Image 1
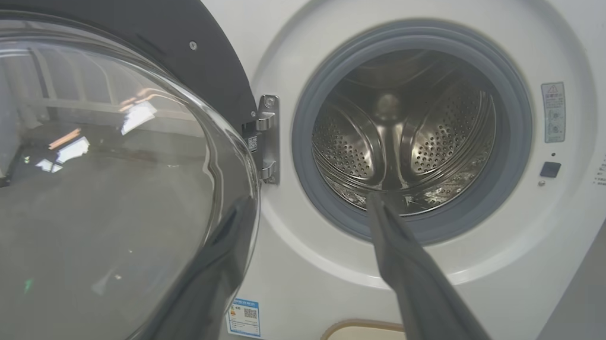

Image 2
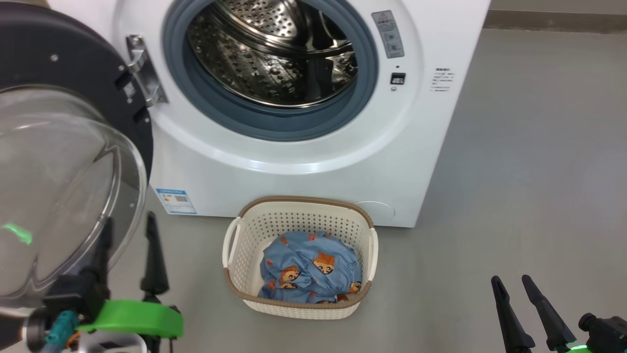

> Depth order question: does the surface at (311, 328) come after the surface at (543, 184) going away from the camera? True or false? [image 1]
true
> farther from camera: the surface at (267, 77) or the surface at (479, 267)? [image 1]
the surface at (479, 267)
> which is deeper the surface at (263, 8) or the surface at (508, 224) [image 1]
the surface at (508, 224)
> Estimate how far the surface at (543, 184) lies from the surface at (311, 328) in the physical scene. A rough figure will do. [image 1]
458 mm
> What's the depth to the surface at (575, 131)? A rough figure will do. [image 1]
338 mm
